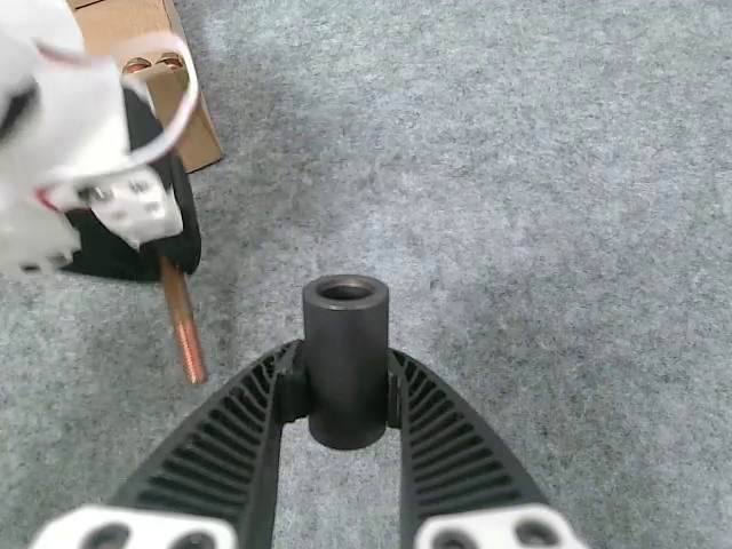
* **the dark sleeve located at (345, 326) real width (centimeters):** 2.1
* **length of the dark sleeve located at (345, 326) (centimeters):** 4.3
